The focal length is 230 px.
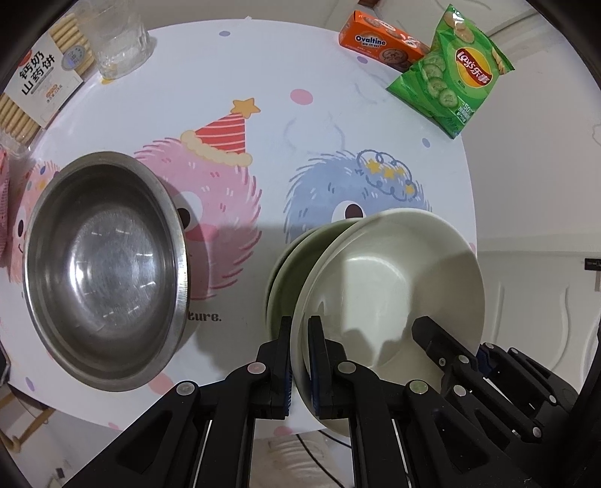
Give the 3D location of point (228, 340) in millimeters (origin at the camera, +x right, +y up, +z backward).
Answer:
(-63, -69, -189)

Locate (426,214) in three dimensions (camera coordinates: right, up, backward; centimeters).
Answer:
(5.8, 2.2, -9.6)

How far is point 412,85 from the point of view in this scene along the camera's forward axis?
0.204 m

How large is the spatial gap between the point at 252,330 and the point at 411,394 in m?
0.156

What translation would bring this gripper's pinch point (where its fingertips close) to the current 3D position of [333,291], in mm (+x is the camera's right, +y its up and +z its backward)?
(19, 17, -7)

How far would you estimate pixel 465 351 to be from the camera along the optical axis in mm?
95

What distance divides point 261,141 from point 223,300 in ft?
0.485

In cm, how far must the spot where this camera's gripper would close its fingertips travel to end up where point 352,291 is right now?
3.7

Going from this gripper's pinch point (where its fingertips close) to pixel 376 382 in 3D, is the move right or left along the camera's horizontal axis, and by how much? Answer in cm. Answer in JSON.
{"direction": "right", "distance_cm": 2.5}

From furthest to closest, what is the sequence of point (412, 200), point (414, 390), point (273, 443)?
point (273, 443), point (412, 200), point (414, 390)

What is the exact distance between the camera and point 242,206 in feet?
0.626

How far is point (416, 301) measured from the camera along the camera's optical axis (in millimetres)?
147

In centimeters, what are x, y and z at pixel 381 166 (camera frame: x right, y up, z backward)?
(8.7, 10.3, -22.6)

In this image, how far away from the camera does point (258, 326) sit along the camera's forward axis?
0.196 meters

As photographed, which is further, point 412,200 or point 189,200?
point 412,200

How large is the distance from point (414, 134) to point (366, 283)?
226mm

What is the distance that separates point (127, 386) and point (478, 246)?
48.24 inches

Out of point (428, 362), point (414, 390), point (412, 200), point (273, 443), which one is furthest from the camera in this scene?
point (273, 443)

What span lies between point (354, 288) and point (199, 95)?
0.763ft

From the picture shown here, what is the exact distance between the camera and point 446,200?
0.253 m

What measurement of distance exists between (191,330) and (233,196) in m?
0.122

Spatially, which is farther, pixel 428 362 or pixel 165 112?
pixel 165 112

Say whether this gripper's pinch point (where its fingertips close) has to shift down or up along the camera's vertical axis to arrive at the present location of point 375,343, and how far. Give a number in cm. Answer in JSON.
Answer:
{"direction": "down", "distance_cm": 1.9}

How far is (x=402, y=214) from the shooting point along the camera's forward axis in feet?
0.324

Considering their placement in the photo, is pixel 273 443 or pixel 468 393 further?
pixel 273 443

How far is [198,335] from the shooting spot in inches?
7.18

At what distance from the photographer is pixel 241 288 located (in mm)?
192
